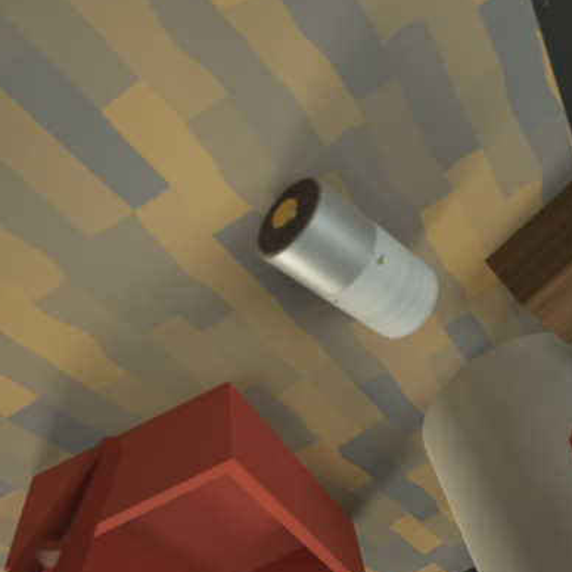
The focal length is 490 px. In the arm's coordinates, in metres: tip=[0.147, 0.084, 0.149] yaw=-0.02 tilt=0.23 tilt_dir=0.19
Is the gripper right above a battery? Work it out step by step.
Battery: pixel (347, 258)
Spot straight below the gripper: (307, 298)
Error right in the image ≈ 0.007 m
Error up in the image ≈ 0.032 m
Image right, in the arm's axes = (cos(yaw), sin(yaw)) = (cos(-0.02), sin(-0.02)) = (1.000, -0.020)
Image up, in the arm's axes = (-sin(yaw), cos(yaw)) = (0.020, 1.000)
Move = error right × image right + error up × image up = 0.007 × (1.000, -0.020) + 0.032 × (0.020, 1.000) = (0.008, 0.032) m
Goal = tip + move = (0.147, 0.084) + (0.008, 0.032) = (0.155, 0.116) m
Length of the move = √(0.008² + 0.032²) = 0.033 m
Lined up (within 0.02 m)? 0.033 ≥ 0.02, so no
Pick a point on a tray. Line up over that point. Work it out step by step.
Tray: pixel (208, 528)
Spot straight below the gripper: (307, 298)
Error right in the image ≈ -0.050 m
Error up in the image ≈ -0.113 m
Image right, in the arm's axes = (cos(yaw), sin(yaw)) = (cos(-0.02), sin(-0.02)) = (1.000, -0.020)
Image up, in the arm's axes = (-sin(yaw), cos(yaw)) = (0.020, 1.000)
Move = error right × image right + error up × image up = -0.050 × (1.000, -0.020) + (-0.113) × (0.020, 1.000) = (-0.052, -0.112) m
Goal = tip + move = (0.147, 0.084) + (-0.052, -0.112) = (0.095, -0.028) m
Length of the move = √((-0.052)² + (-0.112)²) = 0.123 m
Lined up before moving (within 0.02 m)? 0.123 ≥ 0.02, so no
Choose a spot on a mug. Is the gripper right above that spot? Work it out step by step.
Mug: pixel (546, 497)
Spot straight below the gripper: (307, 298)
Error right in the image ≈ 0.063 m
Error up in the image ≈ -0.049 m
Image right, in the arm's axes = (cos(yaw), sin(yaw)) = (cos(-0.02), sin(-0.02)) = (1.000, -0.020)
Image up, in the arm's axes = (-sin(yaw), cos(yaw)) = (0.020, 1.000)
Move = error right × image right + error up × image up = 0.063 × (1.000, -0.020) + (-0.049) × (0.020, 1.000) = (0.062, -0.050) m
Goal = tip + move = (0.147, 0.084) + (0.062, -0.050) = (0.209, 0.034) m
Length of the move = √(0.062² + (-0.050)²) = 0.080 m
Lined up (within 0.02 m)? 0.080 ≥ 0.02, so no
